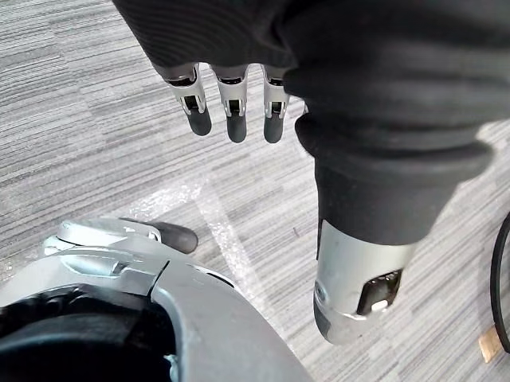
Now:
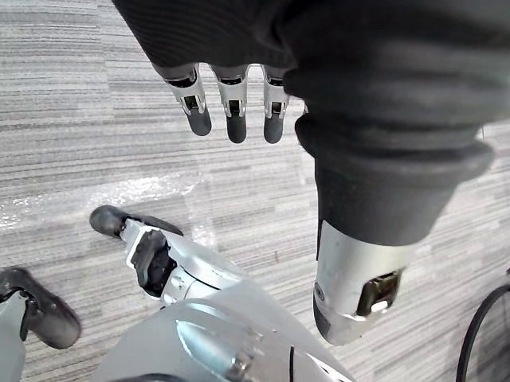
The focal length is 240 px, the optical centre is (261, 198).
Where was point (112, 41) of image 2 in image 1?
[80, 66]
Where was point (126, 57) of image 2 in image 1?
[98, 79]
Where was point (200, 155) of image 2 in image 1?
[198, 156]
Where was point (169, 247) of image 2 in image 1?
moved
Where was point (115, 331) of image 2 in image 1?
hidden
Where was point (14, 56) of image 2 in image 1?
out of view
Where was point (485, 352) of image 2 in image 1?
out of view
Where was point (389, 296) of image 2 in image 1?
on the gripper
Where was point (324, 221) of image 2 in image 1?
on the gripper
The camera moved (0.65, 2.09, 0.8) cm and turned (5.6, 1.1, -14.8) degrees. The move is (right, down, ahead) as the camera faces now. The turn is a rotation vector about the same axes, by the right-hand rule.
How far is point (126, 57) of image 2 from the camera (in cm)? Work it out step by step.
Match in image 1: (98, 79)
Lens distortion: small
Without the rotation = (98, 79) rotated by (-5.6, -1.1, 14.8) degrees = (131, 69)
Parallax in y = 69 - 57 = 12 px
Pixels from centre = 69 - 198 = -129 px
Depth = (focal length * move down - pixels from centre * move ahead) / parallax = (240 * 2.09 - (-129) * 0.8) / 12 = (501.6 - (-103.2)) / 12 = 604.8 / 12 = 50.4 cm
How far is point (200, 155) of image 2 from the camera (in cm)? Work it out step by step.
Match in image 1: (198, 156)
Lens distortion: small
Without the rotation = (198, 156) rotated by (-5.6, -1.1, 14.8) degrees = (204, 164)
Parallax in y = 164 - 155 = 9 px, too small to triangulate
Depth ≈ 55.4 cm
